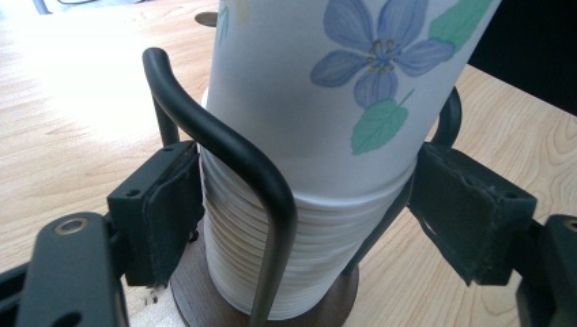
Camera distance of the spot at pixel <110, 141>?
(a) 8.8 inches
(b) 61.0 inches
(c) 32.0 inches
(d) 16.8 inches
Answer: a
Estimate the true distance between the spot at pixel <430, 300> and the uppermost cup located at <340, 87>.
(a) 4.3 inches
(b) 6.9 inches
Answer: b
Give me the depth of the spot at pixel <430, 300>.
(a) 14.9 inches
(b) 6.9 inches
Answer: b
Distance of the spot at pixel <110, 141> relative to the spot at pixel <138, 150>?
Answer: 0.9 inches.
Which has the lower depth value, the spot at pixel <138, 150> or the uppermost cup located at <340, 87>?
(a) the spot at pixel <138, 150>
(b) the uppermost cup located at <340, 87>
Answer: b
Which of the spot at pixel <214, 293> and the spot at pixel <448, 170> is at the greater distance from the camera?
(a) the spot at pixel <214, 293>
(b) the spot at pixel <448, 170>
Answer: a
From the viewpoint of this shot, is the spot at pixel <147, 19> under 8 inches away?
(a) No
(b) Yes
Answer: a
